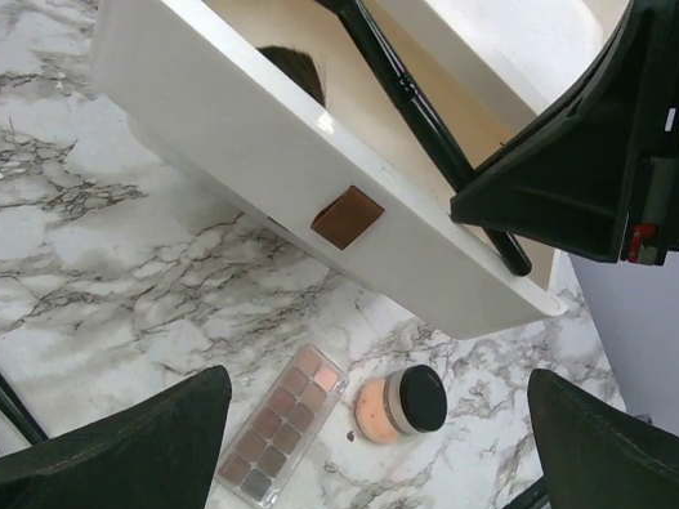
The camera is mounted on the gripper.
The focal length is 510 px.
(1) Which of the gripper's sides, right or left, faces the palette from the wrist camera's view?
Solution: Left.
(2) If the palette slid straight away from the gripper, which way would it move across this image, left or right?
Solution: Left.
